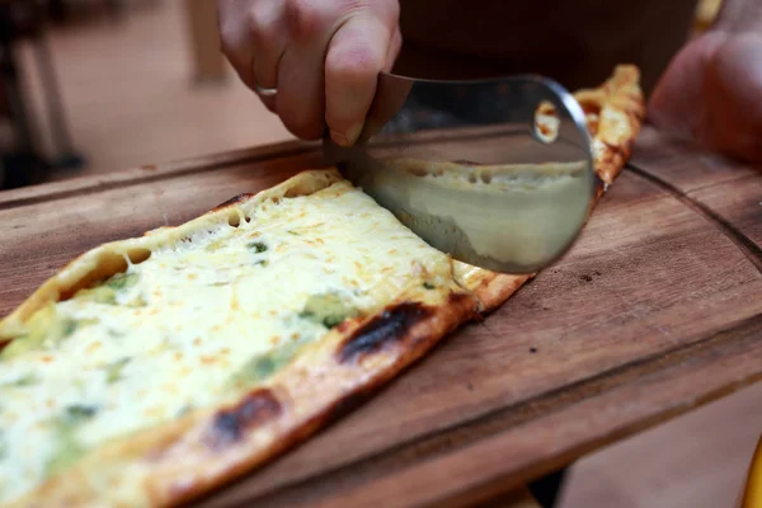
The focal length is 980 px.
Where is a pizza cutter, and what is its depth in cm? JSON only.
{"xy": [478, 165], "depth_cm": 51.7}
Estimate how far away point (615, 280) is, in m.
0.544
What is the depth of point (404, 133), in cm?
56.5
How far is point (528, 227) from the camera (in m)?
0.489
